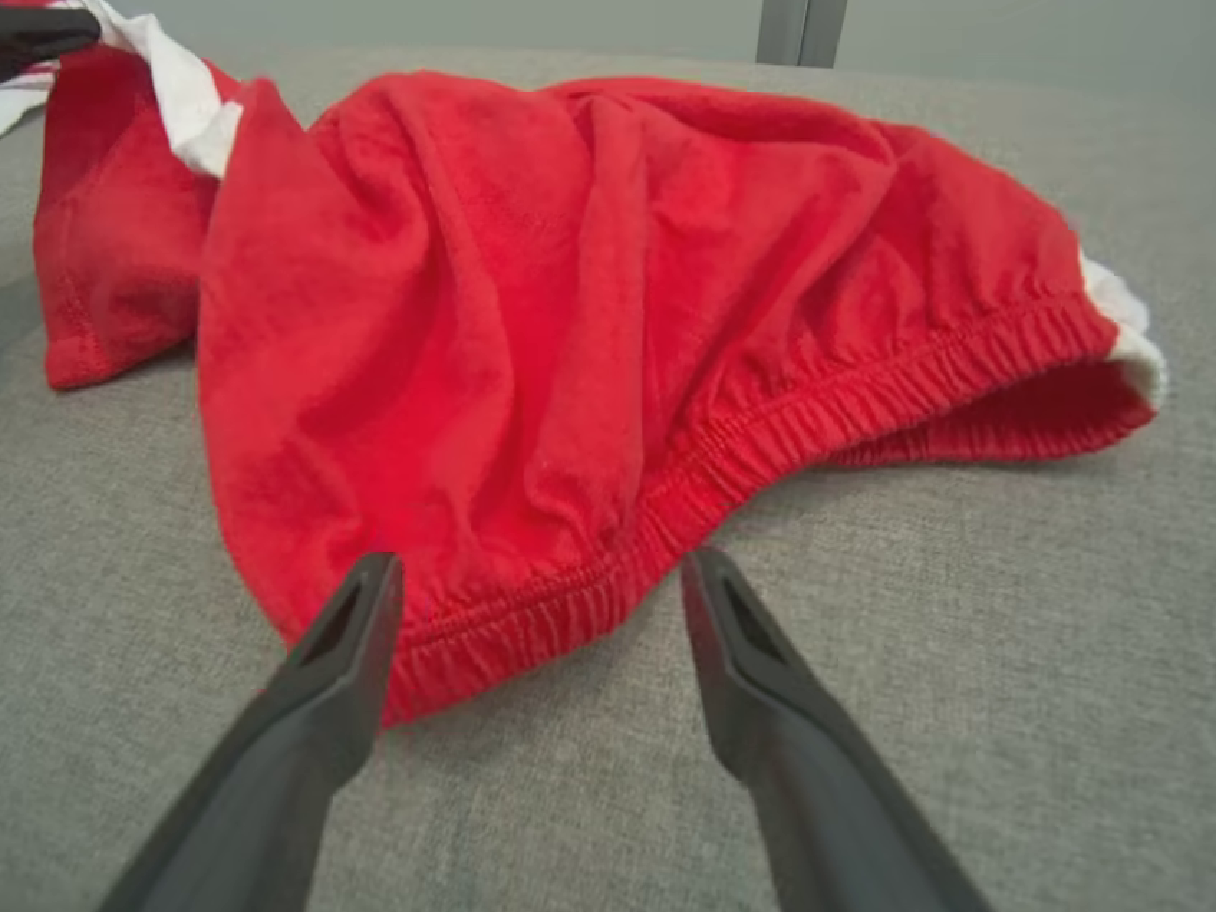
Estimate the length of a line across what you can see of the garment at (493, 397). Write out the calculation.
True span ≈ 27.1 cm
Opposite edges: (50, 344), (1021, 460)
Span in pixels = sqrt((1021 - 50)^2 + (460 - 344)^2) = 978 px
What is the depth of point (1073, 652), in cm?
13.8
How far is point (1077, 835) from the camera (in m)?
0.121
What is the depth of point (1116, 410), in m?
0.157
